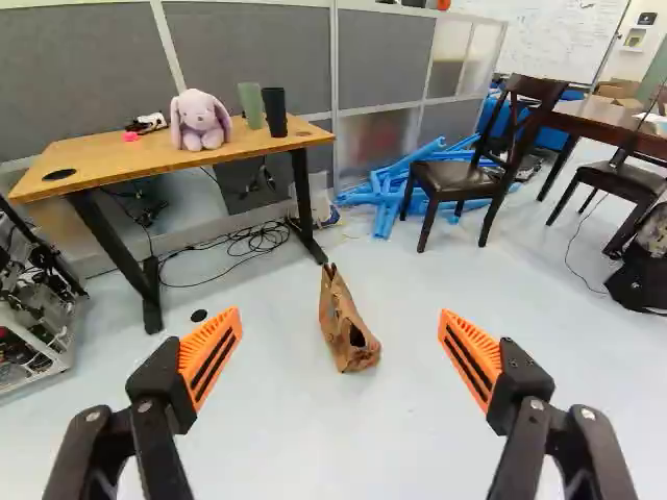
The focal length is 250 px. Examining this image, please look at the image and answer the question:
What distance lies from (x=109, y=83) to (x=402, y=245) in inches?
65.16

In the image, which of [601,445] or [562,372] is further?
[562,372]

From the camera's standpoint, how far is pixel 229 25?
115.6cm

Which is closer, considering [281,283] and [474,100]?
[281,283]

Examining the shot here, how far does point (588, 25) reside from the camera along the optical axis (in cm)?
280.0

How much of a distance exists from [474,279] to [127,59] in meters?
1.952

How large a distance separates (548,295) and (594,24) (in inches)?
152.11

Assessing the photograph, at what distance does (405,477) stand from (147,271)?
152.9 centimetres

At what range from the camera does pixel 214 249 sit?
1.593 m

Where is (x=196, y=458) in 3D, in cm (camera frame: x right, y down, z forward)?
(-46.4, 63.1, 77.8)

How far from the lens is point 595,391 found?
926mm

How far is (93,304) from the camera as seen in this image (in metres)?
1.249

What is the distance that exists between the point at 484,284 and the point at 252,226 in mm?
1517

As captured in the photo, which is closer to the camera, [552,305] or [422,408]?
[422,408]

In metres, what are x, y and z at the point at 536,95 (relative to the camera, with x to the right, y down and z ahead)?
(0.890, -0.759, 1.117)

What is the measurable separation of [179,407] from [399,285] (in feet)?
4.257

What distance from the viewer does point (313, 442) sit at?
817 millimetres

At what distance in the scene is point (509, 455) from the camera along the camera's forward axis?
86mm

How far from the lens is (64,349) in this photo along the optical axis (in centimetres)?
95.9

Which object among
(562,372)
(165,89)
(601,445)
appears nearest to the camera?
(601,445)

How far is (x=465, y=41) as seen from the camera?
1.932 meters

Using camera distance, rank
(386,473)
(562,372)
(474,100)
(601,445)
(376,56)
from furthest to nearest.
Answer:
1. (474,100)
2. (376,56)
3. (562,372)
4. (386,473)
5. (601,445)

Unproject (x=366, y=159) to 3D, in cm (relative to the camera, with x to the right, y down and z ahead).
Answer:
(19.3, -81.9, 202.9)
